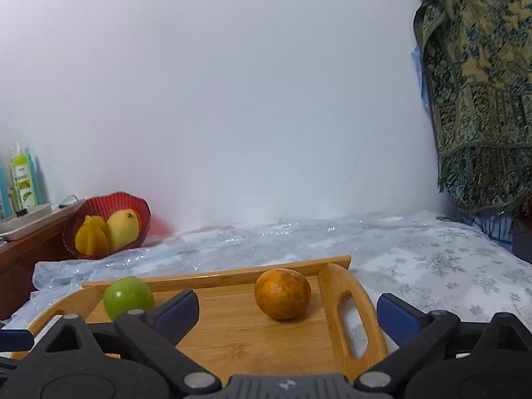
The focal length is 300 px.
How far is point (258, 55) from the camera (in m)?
0.63
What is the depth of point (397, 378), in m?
0.06
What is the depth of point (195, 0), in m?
0.58
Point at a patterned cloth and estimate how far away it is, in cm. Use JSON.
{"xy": [501, 61], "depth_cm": 51.8}
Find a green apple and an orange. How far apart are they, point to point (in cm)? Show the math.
Green apple: pixel (129, 292), depth ≈ 27.6 cm
Orange: pixel (282, 292), depth ≈ 26.5 cm
Offset across the image ≈ 16.1 cm
Depth offset = 27.6 - 26.5 = 1.1 cm
Straight-line distance = √(offset across the image² + depth offset²) = √(16.1² + 1.1²) = 16.1 cm
